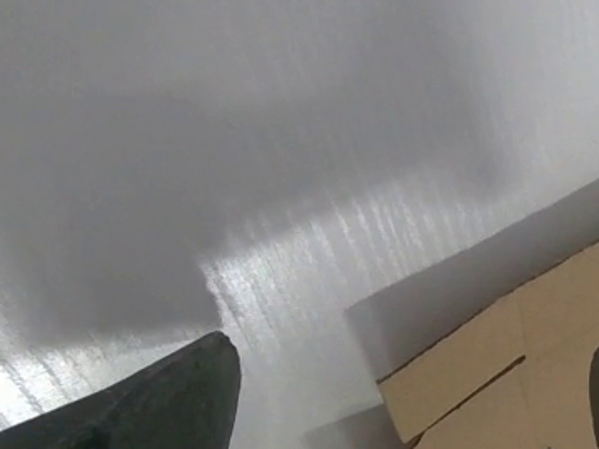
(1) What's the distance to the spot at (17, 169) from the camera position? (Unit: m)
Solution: 0.133 m.
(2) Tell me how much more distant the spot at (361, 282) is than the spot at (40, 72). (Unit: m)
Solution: 0.034 m.
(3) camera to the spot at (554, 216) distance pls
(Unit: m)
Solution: 0.169 m.
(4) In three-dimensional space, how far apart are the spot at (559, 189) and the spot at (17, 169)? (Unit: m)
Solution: 0.114 m.
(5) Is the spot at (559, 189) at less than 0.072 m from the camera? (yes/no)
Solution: No.
